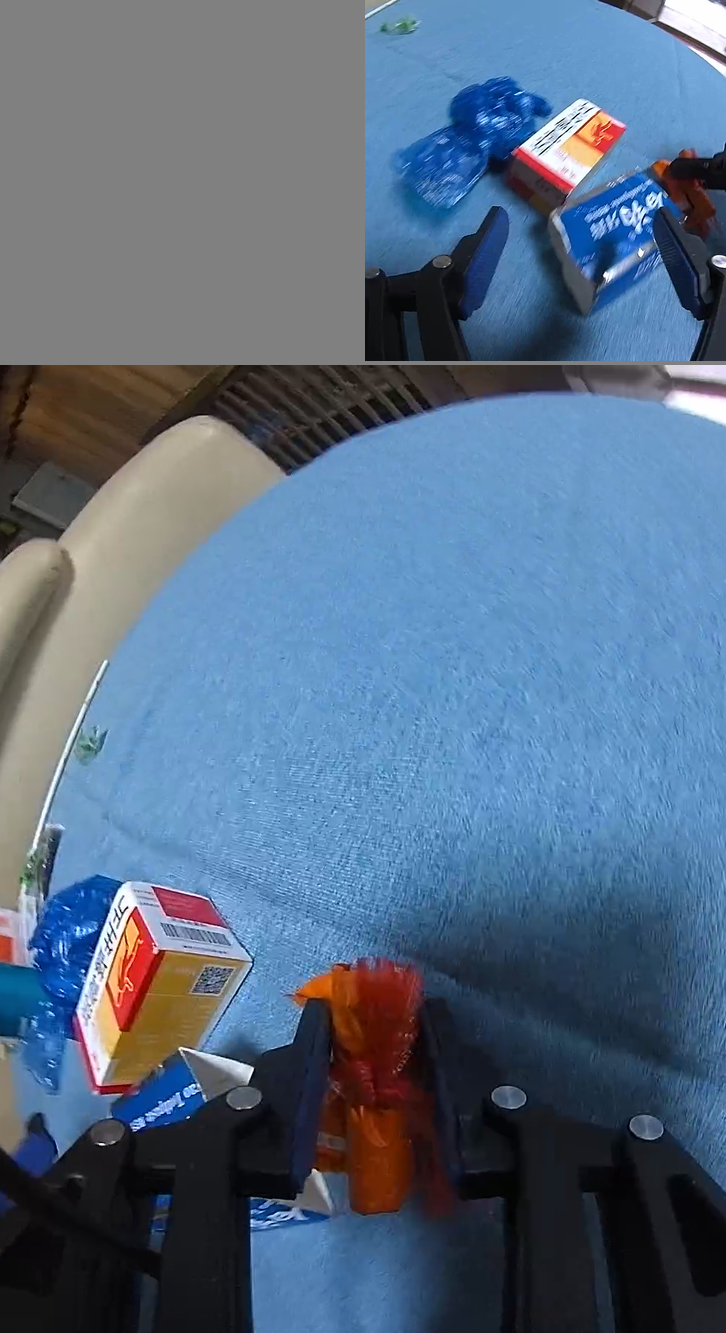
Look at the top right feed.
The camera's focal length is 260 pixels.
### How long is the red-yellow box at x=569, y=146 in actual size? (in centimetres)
9.5 cm

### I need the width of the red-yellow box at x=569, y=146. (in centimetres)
4.7 cm

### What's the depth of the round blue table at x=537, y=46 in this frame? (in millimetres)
356 mm

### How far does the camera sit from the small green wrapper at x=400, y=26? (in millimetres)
323 mm

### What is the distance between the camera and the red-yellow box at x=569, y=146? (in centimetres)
18.4 cm

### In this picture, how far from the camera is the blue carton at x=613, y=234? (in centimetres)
15.1 cm

